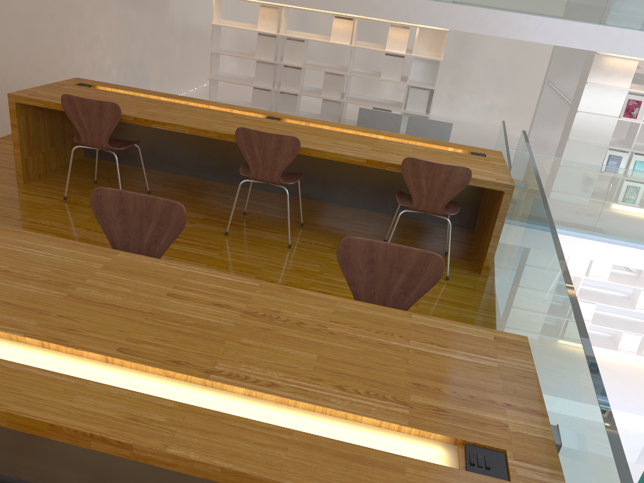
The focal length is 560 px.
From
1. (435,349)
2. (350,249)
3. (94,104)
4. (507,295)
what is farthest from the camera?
(94,104)

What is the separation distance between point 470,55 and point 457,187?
8.13 m

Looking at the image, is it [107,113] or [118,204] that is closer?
[118,204]

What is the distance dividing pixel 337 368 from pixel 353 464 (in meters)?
0.32

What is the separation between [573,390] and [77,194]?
3.35 metres

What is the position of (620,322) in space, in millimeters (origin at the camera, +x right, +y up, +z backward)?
(4080, -1113, -7625)

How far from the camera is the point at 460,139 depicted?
927 cm

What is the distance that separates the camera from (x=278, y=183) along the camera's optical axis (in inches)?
131

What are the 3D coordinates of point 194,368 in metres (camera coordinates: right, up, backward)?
(-0.32, -0.32, -1.39)

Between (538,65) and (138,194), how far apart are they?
9777mm

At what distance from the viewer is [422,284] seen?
2020 mm

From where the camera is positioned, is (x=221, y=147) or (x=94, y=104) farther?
(x=221, y=147)

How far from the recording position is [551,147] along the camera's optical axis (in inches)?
348

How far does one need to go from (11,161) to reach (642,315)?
9.79m

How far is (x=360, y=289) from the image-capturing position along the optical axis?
6.78 ft

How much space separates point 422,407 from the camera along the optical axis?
1.37 metres

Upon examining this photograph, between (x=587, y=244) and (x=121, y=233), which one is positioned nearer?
(x=121, y=233)

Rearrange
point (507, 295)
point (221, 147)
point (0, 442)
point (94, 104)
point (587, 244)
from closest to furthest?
point (0, 442) < point (507, 295) < point (94, 104) < point (221, 147) < point (587, 244)

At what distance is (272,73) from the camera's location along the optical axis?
278 inches

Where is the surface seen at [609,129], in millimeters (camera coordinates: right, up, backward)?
(3365, 1313, -6524)

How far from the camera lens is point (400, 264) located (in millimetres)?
2021

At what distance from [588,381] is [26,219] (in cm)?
316

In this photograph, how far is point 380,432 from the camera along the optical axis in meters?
1.31
